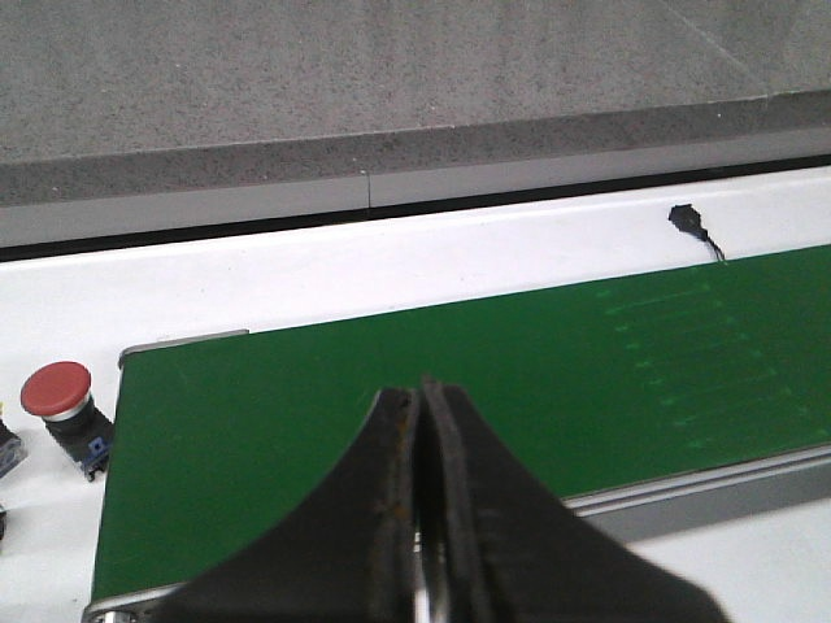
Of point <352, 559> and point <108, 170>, point <108, 170> is lower.
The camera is 0.378 m above the table.
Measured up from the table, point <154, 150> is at 0.095 m.
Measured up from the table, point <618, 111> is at 0.093 m.
